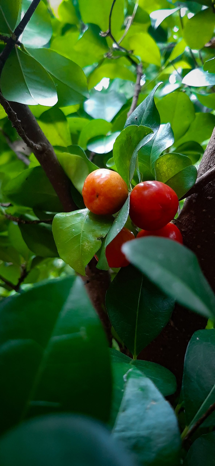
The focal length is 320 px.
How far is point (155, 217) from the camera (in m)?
0.131
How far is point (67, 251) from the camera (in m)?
0.144
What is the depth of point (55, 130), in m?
0.212
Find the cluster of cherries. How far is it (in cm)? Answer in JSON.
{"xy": [140, 210], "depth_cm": 13.3}
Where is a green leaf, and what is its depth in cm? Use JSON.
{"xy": [137, 309], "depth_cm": 14.1}
